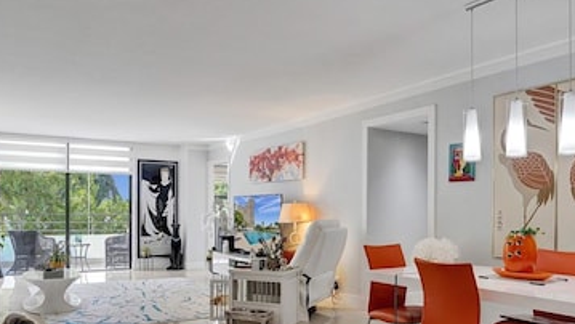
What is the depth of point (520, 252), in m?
3.04
